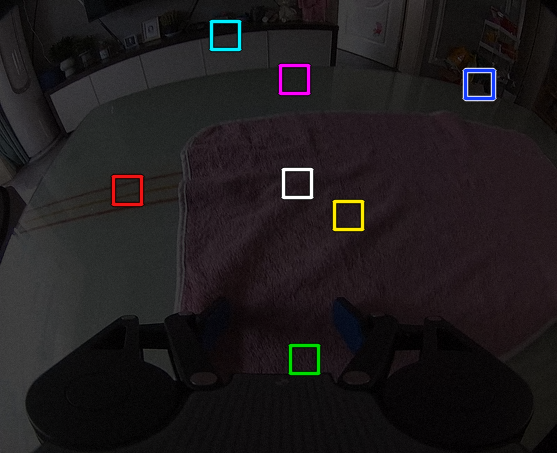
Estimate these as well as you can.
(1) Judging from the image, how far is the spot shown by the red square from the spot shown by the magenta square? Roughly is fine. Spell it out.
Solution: Thirty-four centimetres
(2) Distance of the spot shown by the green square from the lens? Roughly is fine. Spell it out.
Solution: Fifteen centimetres
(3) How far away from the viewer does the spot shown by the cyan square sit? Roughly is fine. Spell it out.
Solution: One hundred six centimetres
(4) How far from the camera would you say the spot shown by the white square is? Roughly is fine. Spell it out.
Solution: Twenty-three centimetres
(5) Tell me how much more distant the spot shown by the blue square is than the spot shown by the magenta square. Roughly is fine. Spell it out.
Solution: One hundred centimetres
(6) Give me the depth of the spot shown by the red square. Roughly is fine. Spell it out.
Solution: Twenty-five centimetres
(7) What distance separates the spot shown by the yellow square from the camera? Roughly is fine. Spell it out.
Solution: Twenty-one centimetres
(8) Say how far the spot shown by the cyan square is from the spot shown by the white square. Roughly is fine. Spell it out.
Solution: One hundred thirty-nine centimetres
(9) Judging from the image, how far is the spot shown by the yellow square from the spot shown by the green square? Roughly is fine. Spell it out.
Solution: Twelve centimetres
